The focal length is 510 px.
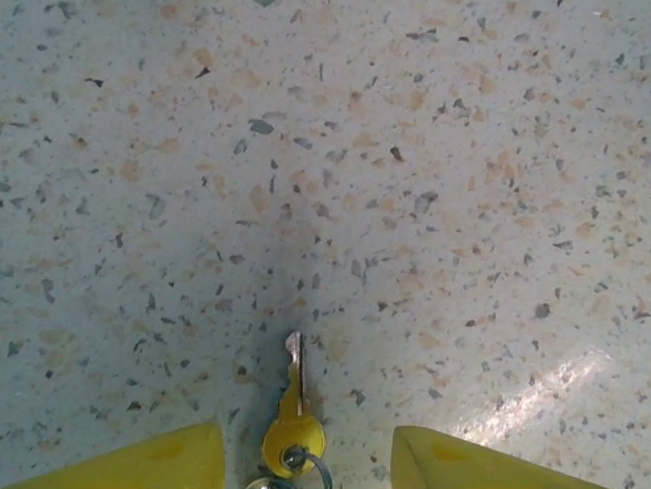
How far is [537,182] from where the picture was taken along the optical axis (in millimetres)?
117

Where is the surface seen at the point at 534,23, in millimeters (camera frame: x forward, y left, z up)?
(117, -46, 49)

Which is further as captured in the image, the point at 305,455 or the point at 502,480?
the point at 305,455

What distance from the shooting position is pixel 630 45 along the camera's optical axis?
4.75 inches

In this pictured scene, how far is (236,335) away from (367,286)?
0.030 meters

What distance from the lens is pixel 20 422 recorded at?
0.099 m

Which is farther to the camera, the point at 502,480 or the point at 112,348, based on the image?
the point at 112,348

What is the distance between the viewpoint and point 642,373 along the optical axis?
0.397 ft

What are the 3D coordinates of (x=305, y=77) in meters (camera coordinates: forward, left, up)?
(0.109, 0.004, 0.035)

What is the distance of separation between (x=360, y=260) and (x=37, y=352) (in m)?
0.069

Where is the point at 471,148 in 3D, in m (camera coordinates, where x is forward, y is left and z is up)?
(0.115, -0.032, 0.021)

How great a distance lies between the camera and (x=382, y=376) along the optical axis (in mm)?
111

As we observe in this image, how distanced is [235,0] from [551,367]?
10.6 centimetres

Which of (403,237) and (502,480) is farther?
(403,237)

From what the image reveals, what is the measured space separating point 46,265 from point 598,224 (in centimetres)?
12.0

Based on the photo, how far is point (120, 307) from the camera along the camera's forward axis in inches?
4.04

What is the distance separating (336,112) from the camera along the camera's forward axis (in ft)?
0.360

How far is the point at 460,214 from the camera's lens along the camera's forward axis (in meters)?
0.114

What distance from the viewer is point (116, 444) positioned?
0.102m

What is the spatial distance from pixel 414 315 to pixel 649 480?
70 mm
